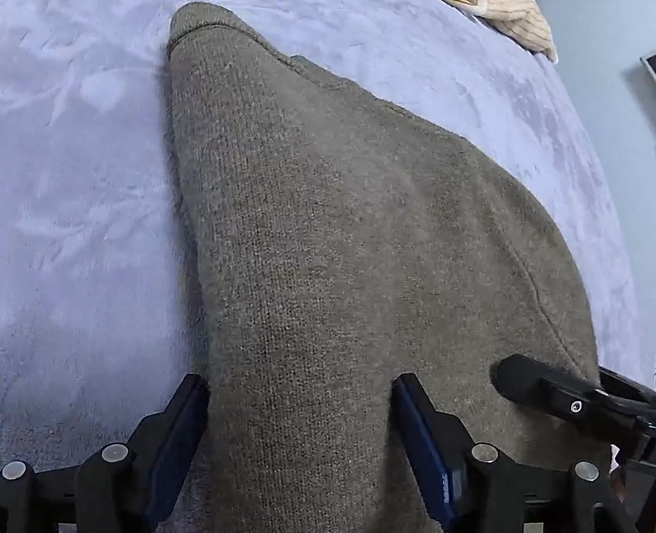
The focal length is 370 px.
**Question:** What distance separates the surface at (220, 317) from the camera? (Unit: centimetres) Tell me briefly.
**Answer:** The distance from the camera to the surface at (220, 317) is 10.2 centimetres.

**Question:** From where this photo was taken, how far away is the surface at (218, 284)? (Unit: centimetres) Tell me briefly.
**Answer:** The surface at (218, 284) lies at roughly 10.5 centimetres from the camera.

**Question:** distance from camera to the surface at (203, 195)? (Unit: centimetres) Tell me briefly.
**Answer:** From the viewpoint of this photo, the surface at (203, 195) is 11.4 centimetres away.

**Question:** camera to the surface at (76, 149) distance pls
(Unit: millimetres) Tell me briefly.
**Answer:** The camera sees the surface at (76, 149) at a depth of 110 millimetres.

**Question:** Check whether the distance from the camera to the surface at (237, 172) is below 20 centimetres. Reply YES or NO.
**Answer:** YES

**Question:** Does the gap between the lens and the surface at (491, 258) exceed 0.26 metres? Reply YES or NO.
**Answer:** NO

